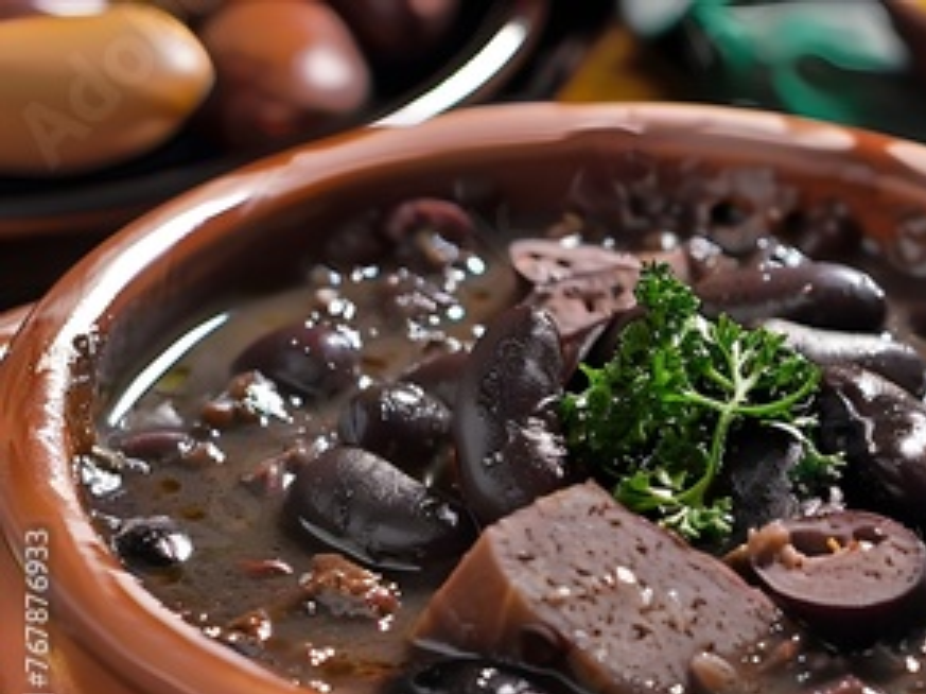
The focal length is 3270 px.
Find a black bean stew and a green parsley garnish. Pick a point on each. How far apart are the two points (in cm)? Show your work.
Black bean stew: pixel (577, 571), depth ≈ 44.2 cm
Green parsley garnish: pixel (685, 405), depth ≈ 46.9 cm
Difference across the image ≈ 2.7 cm
Depth difference = 46.9 − 44.2 = 2.7 cm
Straight-line distance = √(difference across the image² + depth difference²) = √(2.7² + 2.7²) = 3.8 cm
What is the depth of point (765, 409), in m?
0.470
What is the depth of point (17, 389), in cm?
46.3
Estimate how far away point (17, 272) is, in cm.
62.2
